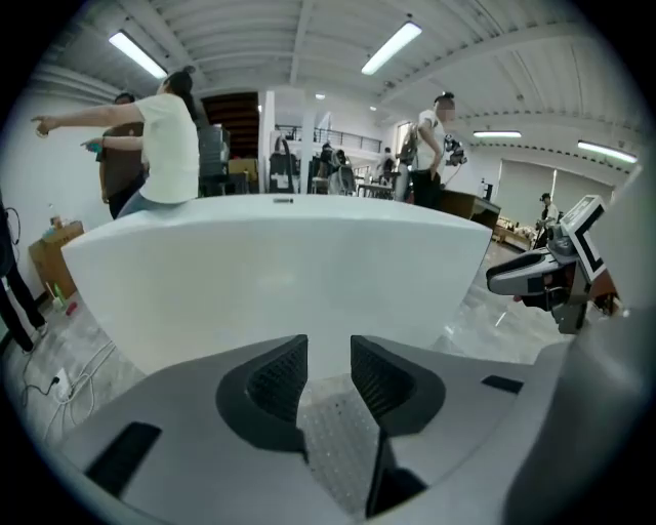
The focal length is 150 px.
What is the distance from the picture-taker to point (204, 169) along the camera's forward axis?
2.380 meters

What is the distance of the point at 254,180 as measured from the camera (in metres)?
2.655

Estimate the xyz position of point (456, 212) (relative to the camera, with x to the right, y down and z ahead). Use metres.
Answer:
(1.145, -0.442, 1.141)

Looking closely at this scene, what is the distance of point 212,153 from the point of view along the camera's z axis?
2283 mm

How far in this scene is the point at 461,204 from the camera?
1.075m

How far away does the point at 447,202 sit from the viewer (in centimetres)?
121.4

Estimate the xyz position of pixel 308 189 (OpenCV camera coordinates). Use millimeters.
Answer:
(-438, -1447, 2917)

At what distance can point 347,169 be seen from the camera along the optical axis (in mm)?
2364

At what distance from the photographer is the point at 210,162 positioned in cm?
235.7

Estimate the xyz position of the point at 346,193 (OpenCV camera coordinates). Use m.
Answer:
(0.294, -1.181, 2.543)

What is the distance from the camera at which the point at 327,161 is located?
2498 millimetres

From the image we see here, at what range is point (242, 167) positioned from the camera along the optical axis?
7.986 ft
